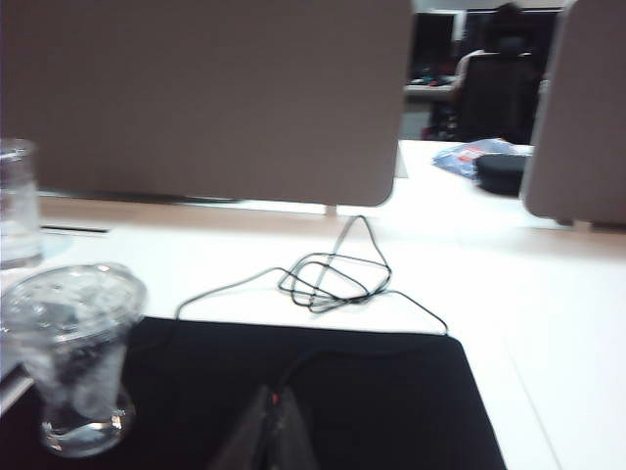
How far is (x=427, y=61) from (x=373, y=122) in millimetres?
3427

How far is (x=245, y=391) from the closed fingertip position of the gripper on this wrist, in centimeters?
27.9

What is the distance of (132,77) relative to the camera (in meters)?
0.687

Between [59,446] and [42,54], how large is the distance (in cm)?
63.0

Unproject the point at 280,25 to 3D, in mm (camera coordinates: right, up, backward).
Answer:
(-54, 293, -631)

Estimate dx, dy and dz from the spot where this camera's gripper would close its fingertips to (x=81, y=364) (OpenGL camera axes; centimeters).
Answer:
(-12.8, -3.9, -16.3)

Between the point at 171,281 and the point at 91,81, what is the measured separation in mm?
382

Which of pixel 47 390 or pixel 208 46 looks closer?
pixel 47 390

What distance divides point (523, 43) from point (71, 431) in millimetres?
2992

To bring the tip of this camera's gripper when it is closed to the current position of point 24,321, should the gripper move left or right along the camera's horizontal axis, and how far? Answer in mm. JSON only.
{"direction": "left", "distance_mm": 162}

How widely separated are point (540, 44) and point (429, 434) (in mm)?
2969

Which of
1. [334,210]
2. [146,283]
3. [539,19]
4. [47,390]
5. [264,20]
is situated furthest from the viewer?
[539,19]

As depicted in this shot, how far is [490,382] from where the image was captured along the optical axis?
378 mm

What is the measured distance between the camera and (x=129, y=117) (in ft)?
2.340

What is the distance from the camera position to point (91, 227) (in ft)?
2.228

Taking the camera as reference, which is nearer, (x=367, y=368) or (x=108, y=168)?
(x=367, y=368)

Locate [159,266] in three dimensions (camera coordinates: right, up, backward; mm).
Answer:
(-200, -42, -563)

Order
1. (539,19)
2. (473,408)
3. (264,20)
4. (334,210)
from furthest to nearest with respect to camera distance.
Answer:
(539,19)
(334,210)
(264,20)
(473,408)

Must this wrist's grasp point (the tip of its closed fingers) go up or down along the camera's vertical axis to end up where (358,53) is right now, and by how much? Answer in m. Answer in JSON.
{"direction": "up", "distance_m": 0.293}

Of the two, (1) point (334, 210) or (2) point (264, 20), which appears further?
(1) point (334, 210)

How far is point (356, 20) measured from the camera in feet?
2.021

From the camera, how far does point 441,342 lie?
0.423 meters

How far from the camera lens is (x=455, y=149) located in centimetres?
114.7

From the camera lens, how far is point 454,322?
0.462 m

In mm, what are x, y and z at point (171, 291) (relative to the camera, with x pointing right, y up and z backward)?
(-168, -66, -509)

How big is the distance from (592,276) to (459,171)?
0.509 metres

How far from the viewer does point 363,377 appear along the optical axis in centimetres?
37.4
